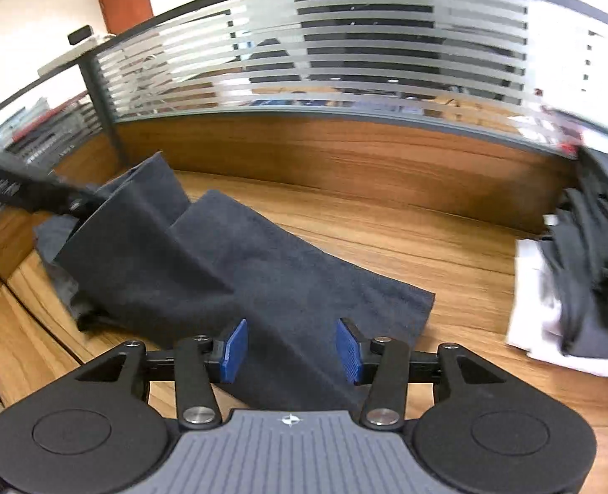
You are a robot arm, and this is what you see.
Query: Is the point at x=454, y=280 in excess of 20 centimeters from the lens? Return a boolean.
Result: true
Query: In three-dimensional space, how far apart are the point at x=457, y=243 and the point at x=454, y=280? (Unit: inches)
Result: About 2.7 inches, straight-line.
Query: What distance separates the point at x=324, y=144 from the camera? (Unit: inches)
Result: About 17.4 inches from the camera.
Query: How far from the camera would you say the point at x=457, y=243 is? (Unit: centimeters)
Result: Somewhere near 39.2 centimeters.
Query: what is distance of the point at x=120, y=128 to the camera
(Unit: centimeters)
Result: About 60.6 centimeters.
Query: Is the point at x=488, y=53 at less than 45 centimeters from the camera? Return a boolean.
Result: true
